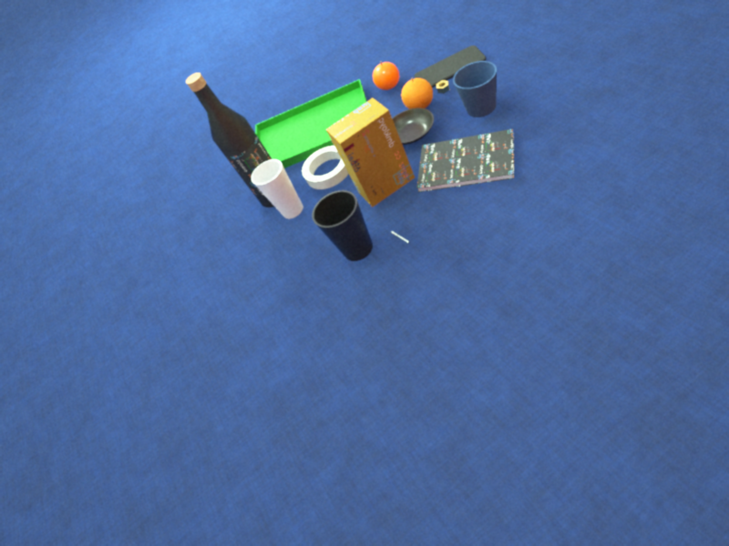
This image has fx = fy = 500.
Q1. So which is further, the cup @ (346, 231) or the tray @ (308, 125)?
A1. the tray

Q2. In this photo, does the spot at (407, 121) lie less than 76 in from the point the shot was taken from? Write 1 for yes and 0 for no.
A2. 1

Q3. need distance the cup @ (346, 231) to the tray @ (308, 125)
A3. 19.4 in

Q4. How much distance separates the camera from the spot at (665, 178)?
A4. 30.7 in

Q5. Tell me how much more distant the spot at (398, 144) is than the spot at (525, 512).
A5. 12.8 in

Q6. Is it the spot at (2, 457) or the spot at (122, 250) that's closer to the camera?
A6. the spot at (2, 457)

